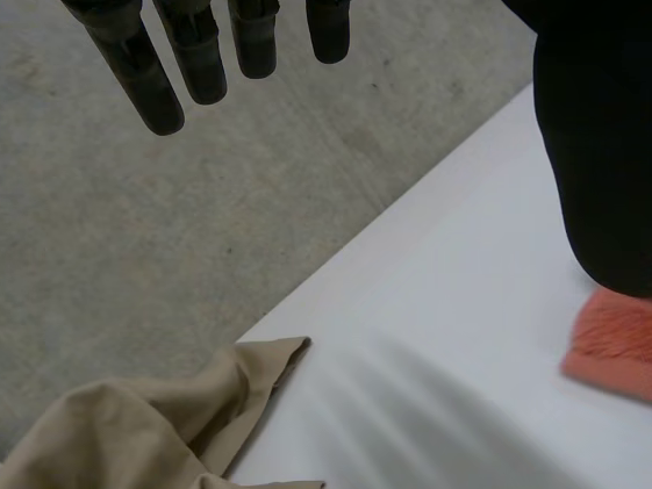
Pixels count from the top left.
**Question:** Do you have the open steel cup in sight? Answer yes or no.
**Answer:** no

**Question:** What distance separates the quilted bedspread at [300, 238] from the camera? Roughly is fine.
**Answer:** I can't answer that: there isn't a quilted bedspread in the photo.

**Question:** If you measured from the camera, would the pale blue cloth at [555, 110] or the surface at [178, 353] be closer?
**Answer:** I'd need a view that shows the pale blue cloth, and this one doesn't.

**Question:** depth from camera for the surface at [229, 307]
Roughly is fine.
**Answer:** 24 inches

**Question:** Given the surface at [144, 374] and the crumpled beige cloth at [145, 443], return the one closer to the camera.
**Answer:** the crumpled beige cloth at [145, 443]

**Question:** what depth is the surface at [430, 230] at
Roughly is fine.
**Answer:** 19 inches

